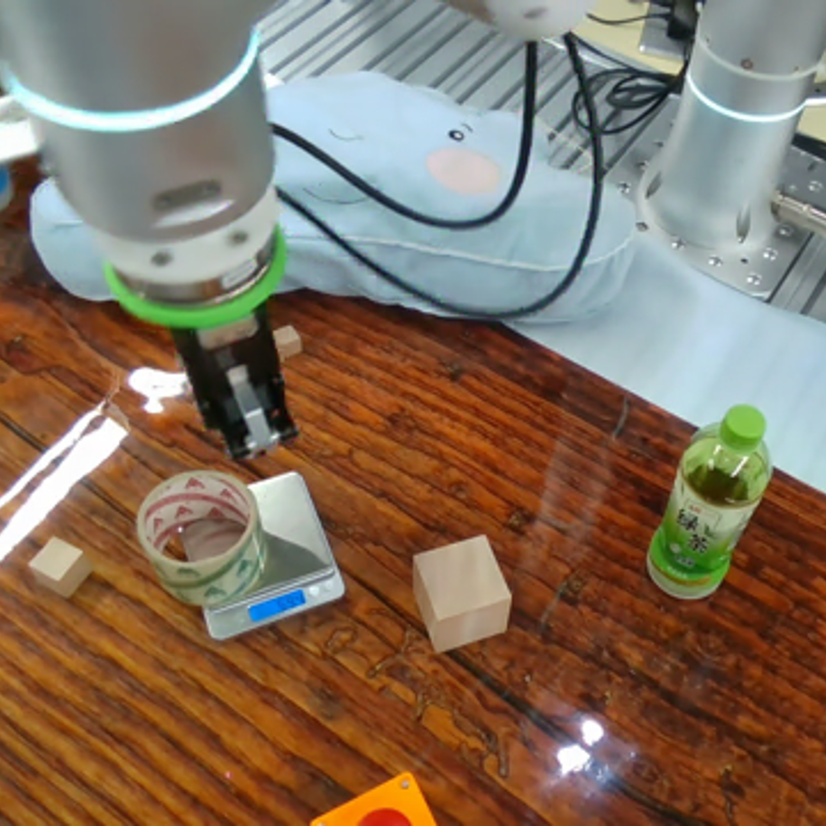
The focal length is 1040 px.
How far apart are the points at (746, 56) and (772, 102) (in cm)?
5.6
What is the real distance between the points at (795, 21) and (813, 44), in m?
0.04
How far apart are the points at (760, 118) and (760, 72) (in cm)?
5.2
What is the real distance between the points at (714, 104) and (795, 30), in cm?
10.9
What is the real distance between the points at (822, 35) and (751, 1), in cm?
7.9
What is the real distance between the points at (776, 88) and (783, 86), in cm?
0.7
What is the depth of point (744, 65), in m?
0.97
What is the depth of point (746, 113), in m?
1.01
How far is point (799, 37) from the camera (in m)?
0.95
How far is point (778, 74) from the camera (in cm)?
97.6
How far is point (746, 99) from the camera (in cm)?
100.0
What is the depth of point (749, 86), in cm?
98.9
